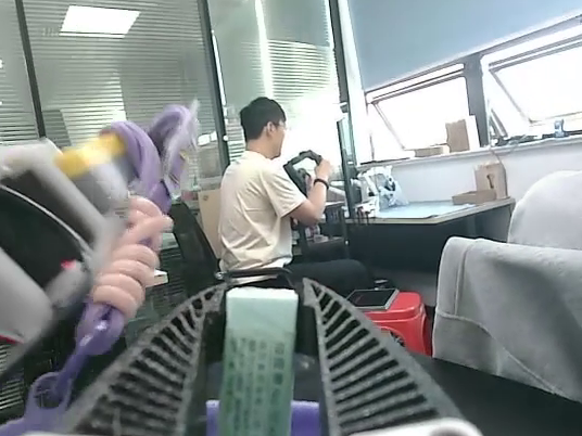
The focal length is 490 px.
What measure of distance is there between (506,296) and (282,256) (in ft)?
4.437

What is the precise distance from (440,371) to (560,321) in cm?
14.4

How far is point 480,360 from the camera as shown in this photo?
0.559 meters

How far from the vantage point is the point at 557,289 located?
48.2cm

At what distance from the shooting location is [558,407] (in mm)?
465

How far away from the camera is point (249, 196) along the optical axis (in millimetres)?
1768

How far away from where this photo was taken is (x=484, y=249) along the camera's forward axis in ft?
1.792

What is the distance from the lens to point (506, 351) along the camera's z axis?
532 mm

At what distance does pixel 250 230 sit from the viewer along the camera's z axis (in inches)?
70.51

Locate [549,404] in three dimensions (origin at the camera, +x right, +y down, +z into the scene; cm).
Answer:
(24.7, 17.7, 47.1)

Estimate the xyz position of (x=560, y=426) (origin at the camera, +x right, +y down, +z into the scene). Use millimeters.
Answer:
(237, 184, 434)

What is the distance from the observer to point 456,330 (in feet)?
1.915

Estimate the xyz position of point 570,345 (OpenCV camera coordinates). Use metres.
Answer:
(0.271, 0.124, 0.479)

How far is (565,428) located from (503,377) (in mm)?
103

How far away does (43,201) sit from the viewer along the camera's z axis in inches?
6.66

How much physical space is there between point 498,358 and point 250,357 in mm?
496
